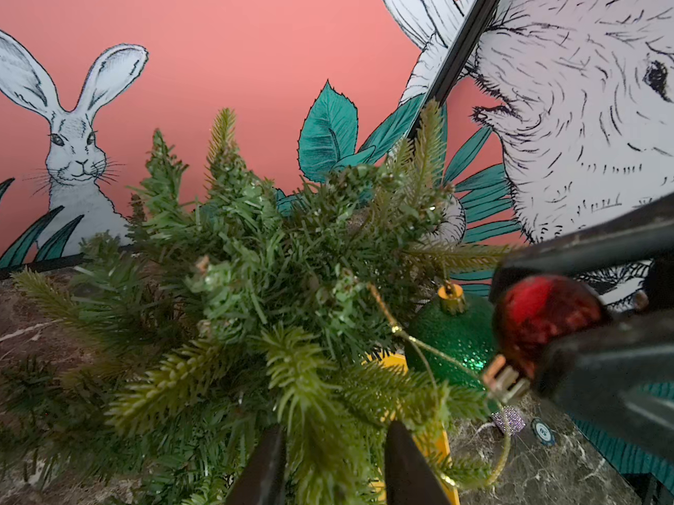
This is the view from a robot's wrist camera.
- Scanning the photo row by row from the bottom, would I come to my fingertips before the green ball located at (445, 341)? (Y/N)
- Y
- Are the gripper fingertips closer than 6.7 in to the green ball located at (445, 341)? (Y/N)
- Y
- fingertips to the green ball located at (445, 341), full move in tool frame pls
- right 2.1 in; down 1.0 in; forward 2.5 in
